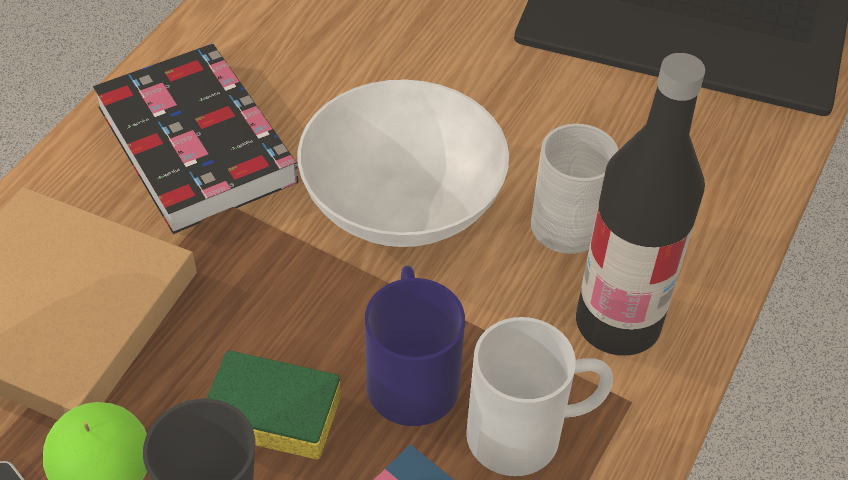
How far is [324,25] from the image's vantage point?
1304 mm

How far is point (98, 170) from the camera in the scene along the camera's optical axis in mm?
1166

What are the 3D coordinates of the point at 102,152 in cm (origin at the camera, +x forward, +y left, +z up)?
(118.0, 31.3, 8.5)

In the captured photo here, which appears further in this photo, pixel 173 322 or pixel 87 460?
pixel 173 322

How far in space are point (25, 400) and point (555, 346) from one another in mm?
432

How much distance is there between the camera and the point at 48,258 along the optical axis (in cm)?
105.5

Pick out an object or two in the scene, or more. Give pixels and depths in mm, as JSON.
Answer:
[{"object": "book", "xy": [195, 137], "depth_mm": 1155}, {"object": "mug", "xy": [414, 332], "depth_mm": 1021}]

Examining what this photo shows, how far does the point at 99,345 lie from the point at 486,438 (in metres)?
0.329

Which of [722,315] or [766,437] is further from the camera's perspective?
[766,437]

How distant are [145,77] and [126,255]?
22.9cm

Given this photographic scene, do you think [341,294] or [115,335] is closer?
[115,335]

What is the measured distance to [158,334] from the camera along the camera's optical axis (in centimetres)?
104.6

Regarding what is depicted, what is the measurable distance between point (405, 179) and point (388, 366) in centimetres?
27.5

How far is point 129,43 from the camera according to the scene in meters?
2.510

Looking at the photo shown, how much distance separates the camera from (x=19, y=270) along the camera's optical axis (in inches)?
41.19

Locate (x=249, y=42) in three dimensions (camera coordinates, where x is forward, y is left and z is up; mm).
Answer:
(1284, 185, 209)

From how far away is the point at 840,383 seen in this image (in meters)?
2.026

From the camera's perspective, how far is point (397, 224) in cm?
112.6
